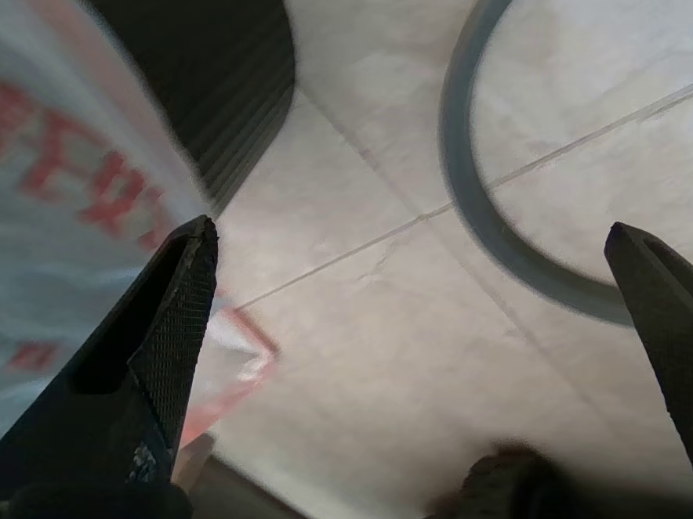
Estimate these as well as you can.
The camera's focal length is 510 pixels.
1. is the surface at (532, 196) behind the bin wall at (227, 67) depth-wise
yes
2. Give me the range from the camera to the surface at (208, 409). Roughly is fine.
53 centimetres
3. How far would I have to move to get from the bin wall at (227, 67) to the surface at (349, 431) in a straight line? Roughly is fine.
50 centimetres
4. Say how far the surface at (208, 409) is from the surface at (484, 308). Roughly is fine.
31 centimetres
5. Which is at less depth: the surface at (484, 308) or the surface at (655, 472)?
the surface at (484, 308)
6. By what amount is the surface at (349, 431) deeper than the surface at (634, 369)? Roughly is fine.
27 centimetres
7. What depth would a depth sensor at the camera report for the surface at (461, 299)? Roughly is fine.
38 centimetres
8. What's the spatial distance between the surface at (461, 299) and the surface at (634, 369)? Roughly is fine.
14 centimetres
